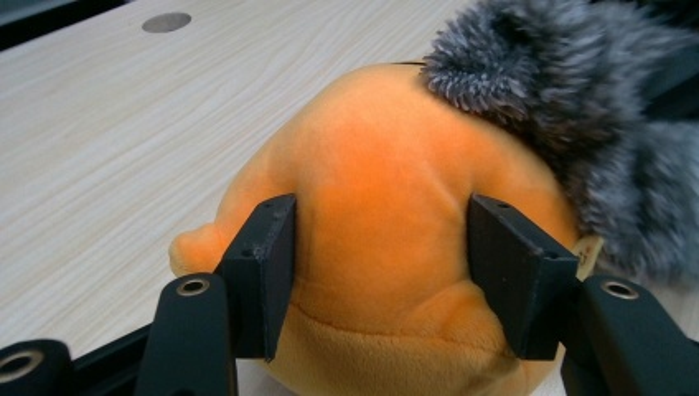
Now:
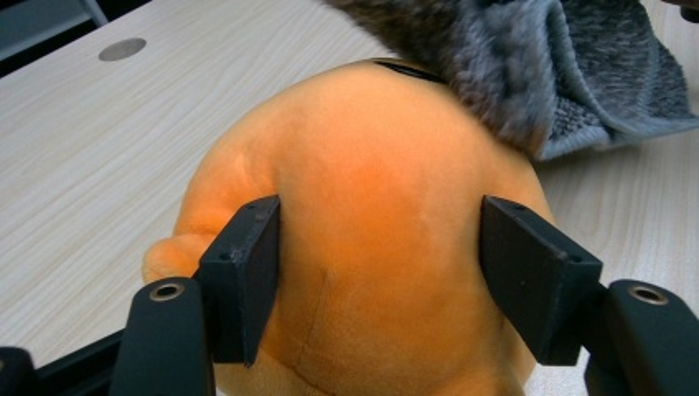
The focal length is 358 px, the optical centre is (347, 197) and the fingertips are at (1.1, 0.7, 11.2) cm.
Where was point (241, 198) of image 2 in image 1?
[370, 179]
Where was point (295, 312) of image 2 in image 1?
[414, 322]
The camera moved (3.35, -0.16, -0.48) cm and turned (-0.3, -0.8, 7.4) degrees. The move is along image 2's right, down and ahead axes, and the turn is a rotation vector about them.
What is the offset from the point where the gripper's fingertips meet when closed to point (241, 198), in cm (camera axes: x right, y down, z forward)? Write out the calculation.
In image 1: (370, 179)
Lens distortion: small
Without the rotation = (370, 179) rotated by (0.3, 0.8, -7.4) degrees = (372, 174)
Disparity in x = 372 - 241 = 131 px
Pixels from centre = 372 - 347 = 25 px
Depth = (focal length × move right - pixels from centre × move ahead) / disparity = (358 × 3.35 - 25 × (-0.48)) / 131 = (1199.3 - (-12)) / 131 = 1211.3 / 131 = 9.2 cm
Right of the camera = (x - centre x) × depth / focal length = (241 - 347) × 9.2 / 358 = -2.7 cm
Down from the camera = (y - centre y) × depth / focal length = (198 - 197) × 9.2 / 358 = 0.0 cm
Offset = (right, down, depth) - fingertips = (-2.7, 0.0, 9.2) - (1.1, 0.7, 11.2) = (-3.8, -0.7, -2.0) cm
Would closing now pinch that exact spot? maybe
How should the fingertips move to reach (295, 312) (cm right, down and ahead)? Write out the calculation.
In image 1: (414, 322)
Lens distortion: small
Without the rotation = (414, 322) rotated by (0.3, 0.8, -7.4) degrees = (435, 310)
Disparity in x = 435 - 295 = 140 px
Pixels from centre = 435 - 347 = 88 px
Depth = (focal length × move right - pixels from centre × move ahead) / disparity = (358 × 3.35 - 88 × (-0.48)) / 140 = (1199.3 - (-42.24)) / 140 = 1241.54 / 140 = 8.9 cm
Right of the camera = (x - centre x) × depth / focal length = (295 - 347) × 8.9 / 358 = -1.3 cm
Down from the camera = (y - centre y) × depth / focal length = (312 - 197) × 8.9 / 358 = 2.9 cm
Offset = (right, down, depth) - fingertips = (-1.3, 2.9, 8.9) - (1.1, 0.7, 11.2) = (-2.4, 2.2, -2.3) cm
Would closing now pinch that exact spot? maybe
